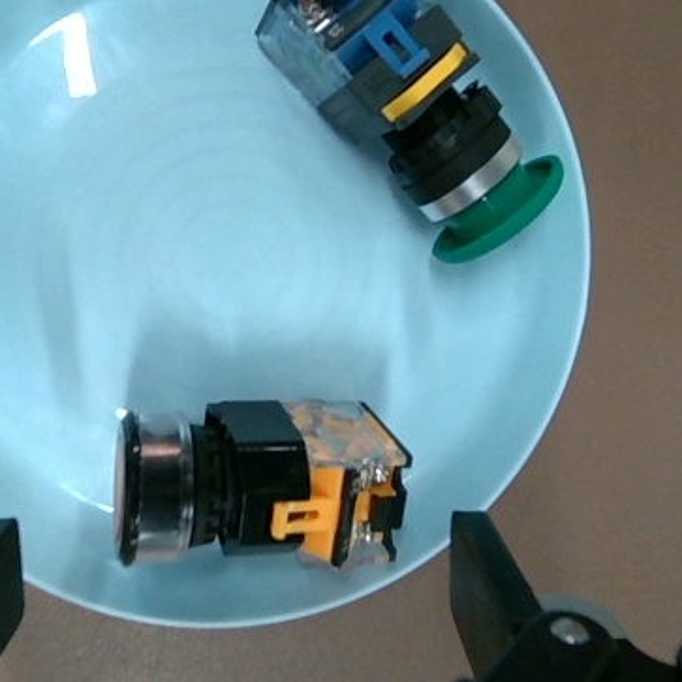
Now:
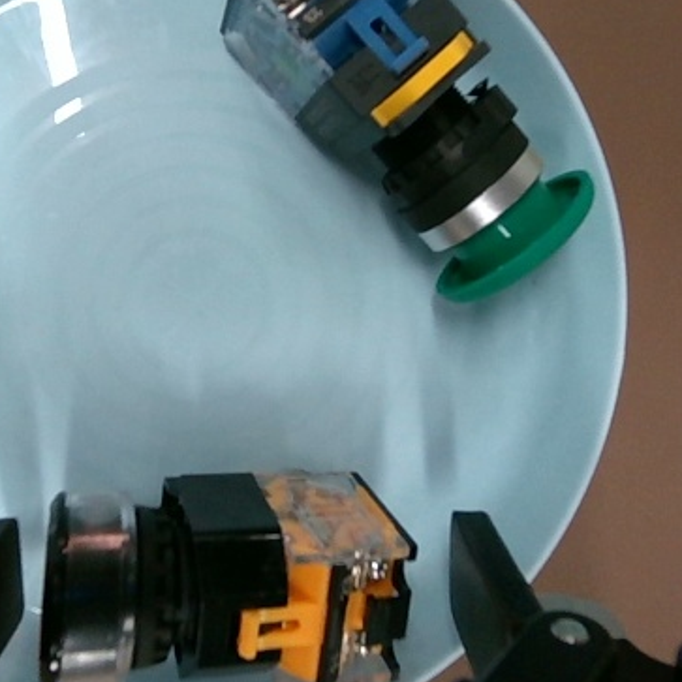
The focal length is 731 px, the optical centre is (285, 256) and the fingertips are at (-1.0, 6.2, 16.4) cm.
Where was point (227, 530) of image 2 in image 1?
[262, 442]
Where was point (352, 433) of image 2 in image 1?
[360, 369]
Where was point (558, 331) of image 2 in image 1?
[533, 290]
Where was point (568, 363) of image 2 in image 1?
[539, 316]
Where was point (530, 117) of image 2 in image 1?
[514, 109]
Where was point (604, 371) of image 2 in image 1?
[568, 324]
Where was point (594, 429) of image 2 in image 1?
[558, 372]
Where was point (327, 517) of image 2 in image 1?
[341, 435]
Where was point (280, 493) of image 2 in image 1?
[302, 416]
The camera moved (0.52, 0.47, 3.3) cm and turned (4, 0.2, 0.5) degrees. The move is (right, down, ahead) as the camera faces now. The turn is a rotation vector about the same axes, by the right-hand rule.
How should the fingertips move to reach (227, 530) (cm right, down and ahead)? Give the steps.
Match in image 1: (262, 442)
Lens distortion: small
Without the rotation = (262, 442) rotated by (-4, -0.2, -0.5) degrees = (261, 498)
Parallax in x = 261 - 227 = 34 px
Pixels from centre = 261 - 285 = -24 px
Depth = (focal length * move right - pixels from centre * move ahead) / parallax = (731 * 0.52 - (-24) * 3.3) / 34 = (380.12 - (-79.2)) / 34 = 459.32 / 34 = 13.5 cm
Right of the camera = (x - centre x) * depth / focal length = (227 - 285) * 13.5 / 731 = -1.1 cm
Down from the camera = (y - centre y) * depth / focal length = (530 - 256) * 13.5 / 731 = 5.1 cm
From the fingertips = (right, down, depth) - fingertips = (-1.1, 5.1, 13.5) - (-1.0, 6.2, 16.4) = (-0.1, -1.1, -2.9) cm
Between the fingers? maybe
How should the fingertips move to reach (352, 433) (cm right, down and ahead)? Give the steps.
Match in image 1: (360, 369)
Lens distortion: small
Without the rotation = (360, 369) rotated by (-4, -0.2, -0.5) degrees = (360, 421)
Parallax in y = 421 - 433 = -12 px
Pixels from centre = 421 - 256 = 165 px
Depth = (focal length * move down - pixels from centre * move ahead) / parallax = (731 * 0.47 - 165 * 3.3) / (-12) = (343.57 - 544.5) / (-12) = -200.93 / (-12) = 16.7 cm
Right of the camera = (x - centre x) * depth / focal length = (352 - 285) * 16.7 / 731 = 1.5 cm
Down from the camera = (y - centre y) * depth / focal length = (433 - 256) * 16.7 / 731 = 4.0 cm
From the fingertips = (right, down, depth) - fingertips = (1.5, 4.0, 16.7) - (-1.0, 6.2, 16.4) = (2.5, -2.2, 0.3) cm
Between the fingers? no
